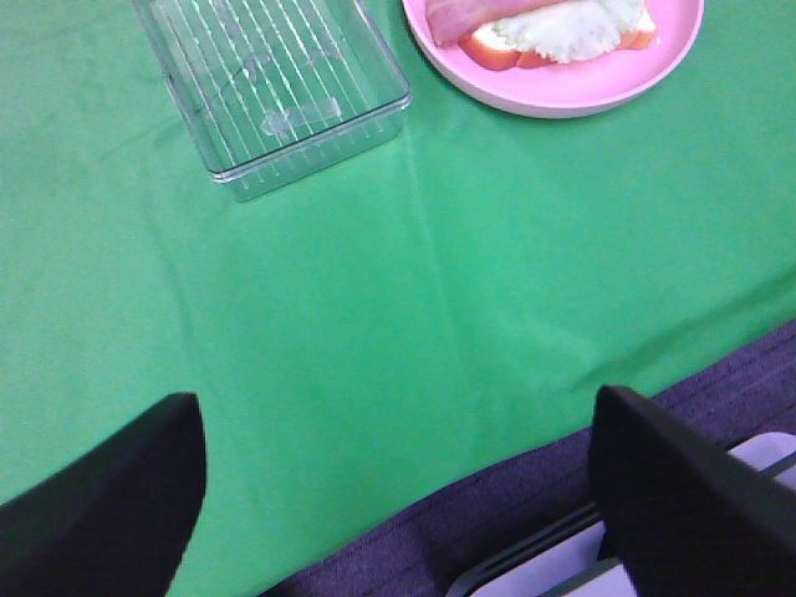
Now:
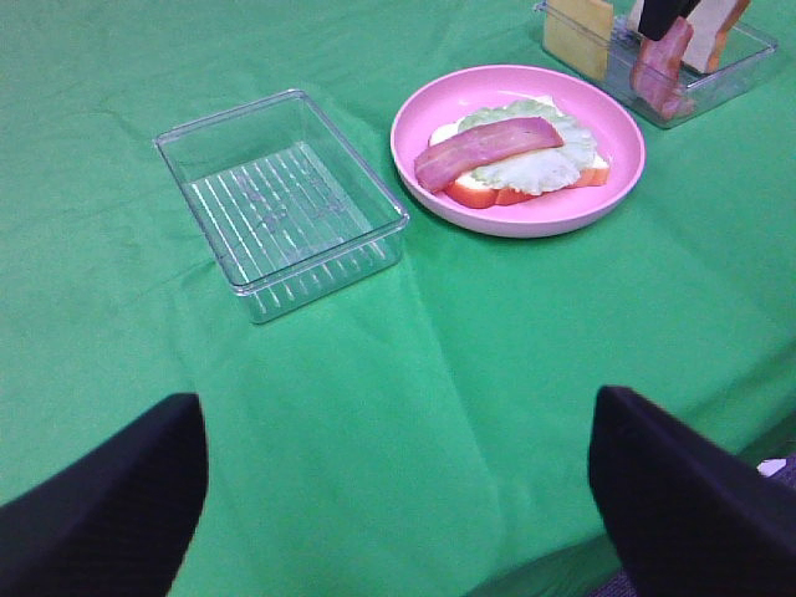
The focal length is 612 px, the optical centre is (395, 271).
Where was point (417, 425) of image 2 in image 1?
[402, 329]
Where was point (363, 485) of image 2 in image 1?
[345, 386]
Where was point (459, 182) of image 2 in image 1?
[477, 36]
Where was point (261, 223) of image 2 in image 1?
[242, 68]
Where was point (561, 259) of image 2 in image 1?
[579, 145]
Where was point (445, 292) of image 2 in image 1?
[446, 178]
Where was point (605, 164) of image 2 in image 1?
[652, 25]
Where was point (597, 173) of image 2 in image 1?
[640, 36]
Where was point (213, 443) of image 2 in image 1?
[196, 331]
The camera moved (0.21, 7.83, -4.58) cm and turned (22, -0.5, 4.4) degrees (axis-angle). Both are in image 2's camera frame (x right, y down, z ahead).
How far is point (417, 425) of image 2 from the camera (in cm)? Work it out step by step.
Same point in image 1: (402, 329)
Lens distortion: small
Corrected for the turn = (402, 329) rotated by (-22, 0.5, -4.4) degrees = (423, 587)
Shift in y = 587 - 425 = 162 px
Pixels from centre = 587 - 271 = 316 px
Depth = (focal length * move down - pixels from centre * move ahead) / shift = (612 * 7.83 - 316 * (-4.58)) / 162 = (4791.96 - (-1447.28)) / 162 = 6239.24 / 162 = 38.5 cm
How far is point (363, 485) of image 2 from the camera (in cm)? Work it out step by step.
Same point in image 1: (345, 386)
Lens distortion: small
Corrected for the turn = (345, 386) rotated by (-22, 0.5, -4.4) degrees = (363, 667)
Shift in y = 667 - 485 = 182 px
Pixels from centre = 667 - 271 = 396 px
Depth = (focal length * move down - pixels from centre * move ahead) / shift = (612 * 7.83 - 396 * (-4.58)) / 182 = (4791.96 - (-1813.68)) / 182 = 6605.64 / 182 = 36.3 cm
